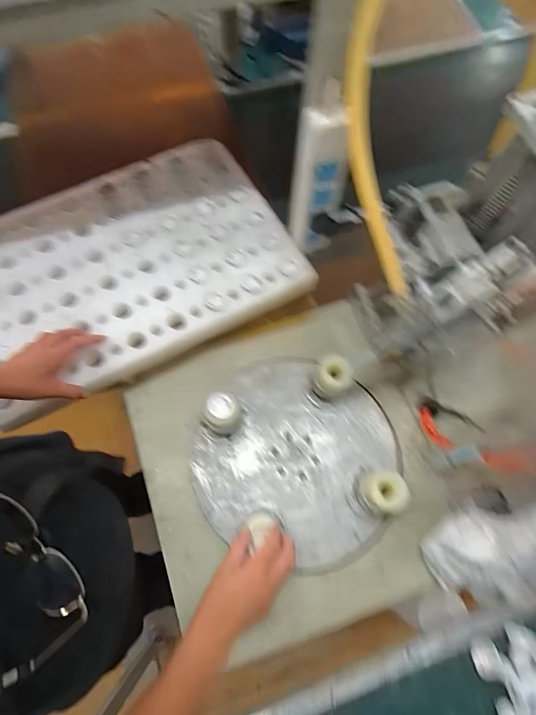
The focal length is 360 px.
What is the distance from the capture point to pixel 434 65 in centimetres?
97.1

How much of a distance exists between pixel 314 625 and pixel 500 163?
2.202ft

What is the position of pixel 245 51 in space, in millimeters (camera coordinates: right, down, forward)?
(-63, -803, 1012)

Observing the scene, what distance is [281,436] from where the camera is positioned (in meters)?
0.605

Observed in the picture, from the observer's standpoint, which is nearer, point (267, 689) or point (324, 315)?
point (267, 689)

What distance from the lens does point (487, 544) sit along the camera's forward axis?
1.546 feet

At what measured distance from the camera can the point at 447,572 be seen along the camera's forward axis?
50.3cm

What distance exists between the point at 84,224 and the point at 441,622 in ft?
2.756

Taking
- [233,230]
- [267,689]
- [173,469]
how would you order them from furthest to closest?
[233,230], [173,469], [267,689]

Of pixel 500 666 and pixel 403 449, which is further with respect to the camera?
pixel 403 449

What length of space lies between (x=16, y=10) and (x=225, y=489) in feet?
1.938

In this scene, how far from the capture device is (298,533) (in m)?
0.548

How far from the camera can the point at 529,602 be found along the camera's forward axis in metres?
0.477

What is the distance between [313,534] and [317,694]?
0.192m

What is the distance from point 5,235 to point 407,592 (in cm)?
88.1

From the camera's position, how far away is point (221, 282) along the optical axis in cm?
60.9

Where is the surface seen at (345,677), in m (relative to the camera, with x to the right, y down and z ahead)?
(0.099, 0.411, 0.433)

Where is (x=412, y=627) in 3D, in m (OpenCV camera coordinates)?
(0.195, 0.368, 0.468)

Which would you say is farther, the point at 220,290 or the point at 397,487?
the point at 220,290

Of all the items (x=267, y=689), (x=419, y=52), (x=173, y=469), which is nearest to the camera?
(x=267, y=689)

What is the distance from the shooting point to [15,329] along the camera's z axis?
1.860ft

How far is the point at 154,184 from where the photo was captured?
68.4 cm

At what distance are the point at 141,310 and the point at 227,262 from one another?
16.7cm
